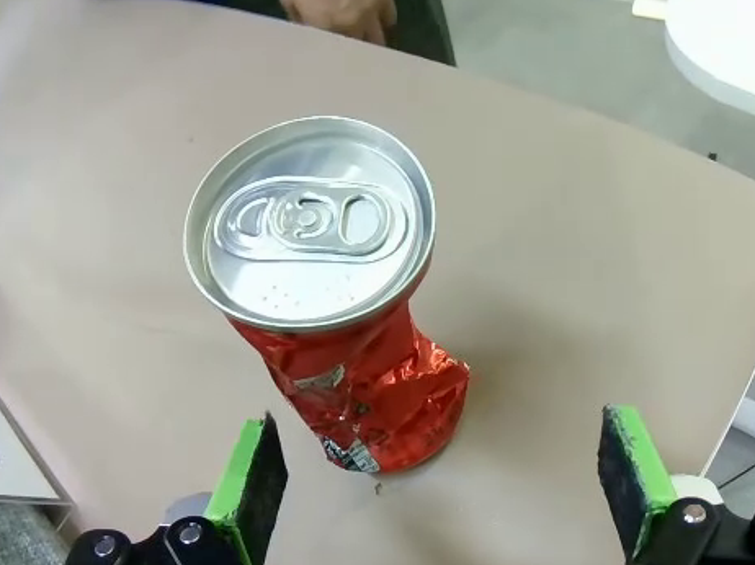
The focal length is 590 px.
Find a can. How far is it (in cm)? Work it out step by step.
Pixel: (309, 231)
Edges: (261, 357), (434, 224)
Apparent span = sqrt((434 - 261)**2 + (357 - 224)**2) = 218 px
Physical span ~ 4.6 cm
Distance = focal length * physical span / apparent span = 590 * 4.6 / 218 = 12.4 cm
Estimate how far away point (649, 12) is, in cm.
157.2
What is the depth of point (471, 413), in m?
0.209
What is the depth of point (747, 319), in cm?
19.6
